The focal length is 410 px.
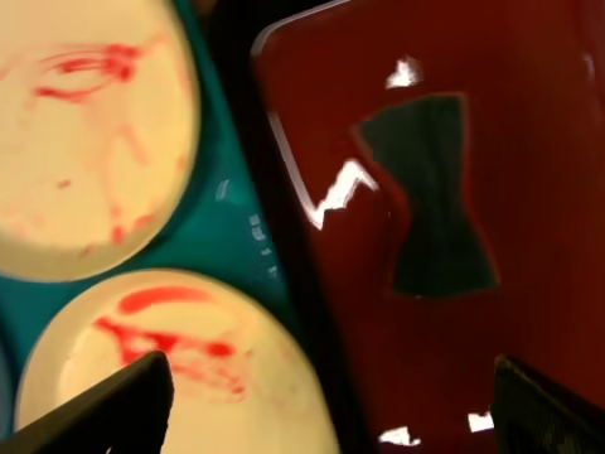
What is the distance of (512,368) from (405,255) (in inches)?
4.86

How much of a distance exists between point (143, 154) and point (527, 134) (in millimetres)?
197

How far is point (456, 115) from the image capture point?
0.189 meters

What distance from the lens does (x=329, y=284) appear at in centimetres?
21.8

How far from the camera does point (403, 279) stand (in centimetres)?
20.6

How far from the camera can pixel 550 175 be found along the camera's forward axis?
188 millimetres

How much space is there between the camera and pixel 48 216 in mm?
244

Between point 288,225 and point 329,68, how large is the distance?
3.22 inches

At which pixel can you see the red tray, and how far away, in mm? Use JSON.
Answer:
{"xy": [561, 189], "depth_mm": 188}

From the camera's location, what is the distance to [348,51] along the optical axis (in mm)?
201

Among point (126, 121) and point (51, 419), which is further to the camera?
point (126, 121)

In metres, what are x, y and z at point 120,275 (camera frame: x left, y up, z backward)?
(0.097, -0.026, -0.224)

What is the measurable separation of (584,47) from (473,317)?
0.138 meters

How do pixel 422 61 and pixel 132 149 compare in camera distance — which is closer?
pixel 422 61

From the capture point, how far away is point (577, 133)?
18.3 cm

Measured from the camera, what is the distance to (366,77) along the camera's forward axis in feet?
0.659

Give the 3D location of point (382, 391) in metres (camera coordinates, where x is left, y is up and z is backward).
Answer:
(-0.043, -0.089, -0.219)
